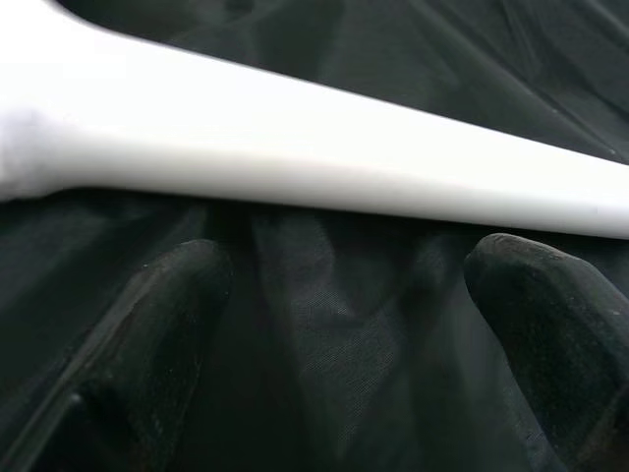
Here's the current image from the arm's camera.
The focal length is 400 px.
the surface at (612, 42) depth from viewpoint	31.5 cm
the surface at (377, 320) vs the surface at (403, 24) nearer	the surface at (377, 320)
dist the surface at (612, 42) to the surface at (12, 302)	40.8 cm
the surface at (530, 188) to the surface at (382, 151) dist	5.8 cm
